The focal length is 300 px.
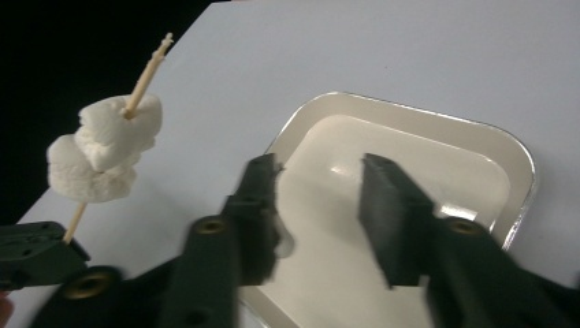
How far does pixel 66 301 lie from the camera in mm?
53

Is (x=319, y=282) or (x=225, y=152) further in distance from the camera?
(x=225, y=152)

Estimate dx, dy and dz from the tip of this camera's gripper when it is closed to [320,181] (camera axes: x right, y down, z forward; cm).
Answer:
(1.3, 0.5, 9.4)

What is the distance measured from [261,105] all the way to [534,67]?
20.3cm

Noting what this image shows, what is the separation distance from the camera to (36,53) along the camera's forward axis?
0.56 meters

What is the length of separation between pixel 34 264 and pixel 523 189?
21.2 cm

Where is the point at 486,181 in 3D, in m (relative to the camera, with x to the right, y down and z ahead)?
(0.105, 0.009, 0.157)

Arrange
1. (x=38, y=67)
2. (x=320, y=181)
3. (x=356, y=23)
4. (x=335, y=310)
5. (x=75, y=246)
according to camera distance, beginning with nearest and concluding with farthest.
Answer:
1. (x=75, y=246)
2. (x=335, y=310)
3. (x=320, y=181)
4. (x=356, y=23)
5. (x=38, y=67)

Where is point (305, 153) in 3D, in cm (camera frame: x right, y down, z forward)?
(1.2, -0.7, 22.4)

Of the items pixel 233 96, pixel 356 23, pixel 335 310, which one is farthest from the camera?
pixel 233 96

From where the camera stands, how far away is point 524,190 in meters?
0.14

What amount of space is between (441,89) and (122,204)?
0.998 feet

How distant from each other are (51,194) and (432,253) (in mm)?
463

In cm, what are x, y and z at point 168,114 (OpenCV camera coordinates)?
(-14.3, -5.9, 35.3)

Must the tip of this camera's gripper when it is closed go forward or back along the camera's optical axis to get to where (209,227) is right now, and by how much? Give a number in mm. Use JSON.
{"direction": "back", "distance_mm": 43}

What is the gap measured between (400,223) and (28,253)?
140 mm

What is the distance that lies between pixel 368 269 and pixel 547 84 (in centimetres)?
15.1

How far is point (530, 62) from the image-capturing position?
184 mm

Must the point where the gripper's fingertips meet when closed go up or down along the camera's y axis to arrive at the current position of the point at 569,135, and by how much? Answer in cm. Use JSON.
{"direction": "up", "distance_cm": 2.1}

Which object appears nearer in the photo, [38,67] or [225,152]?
[225,152]

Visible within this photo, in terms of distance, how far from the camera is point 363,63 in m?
0.25

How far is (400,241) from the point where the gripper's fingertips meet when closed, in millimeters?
44

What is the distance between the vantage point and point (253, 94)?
0.30 m

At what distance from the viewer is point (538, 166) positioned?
0.501 feet

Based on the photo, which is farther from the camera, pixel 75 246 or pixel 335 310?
pixel 335 310

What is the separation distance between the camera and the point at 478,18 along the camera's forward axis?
22.1 cm

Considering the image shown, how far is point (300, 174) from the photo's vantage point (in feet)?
0.71
